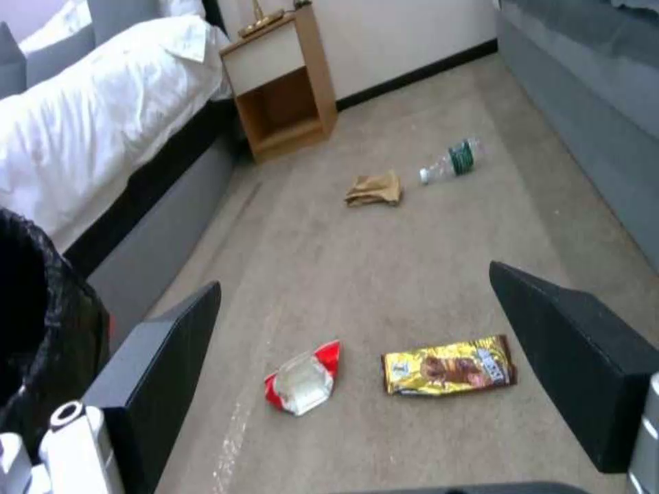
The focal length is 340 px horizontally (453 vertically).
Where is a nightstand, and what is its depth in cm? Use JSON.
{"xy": [278, 71], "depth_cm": 152.5}
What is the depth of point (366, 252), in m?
0.878
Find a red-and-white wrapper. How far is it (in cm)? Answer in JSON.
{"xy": [303, 383], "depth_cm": 61.1}
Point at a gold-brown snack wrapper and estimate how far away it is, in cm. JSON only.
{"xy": [470, 366], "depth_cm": 53.9}
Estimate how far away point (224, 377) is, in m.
0.746
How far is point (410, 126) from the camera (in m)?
1.363
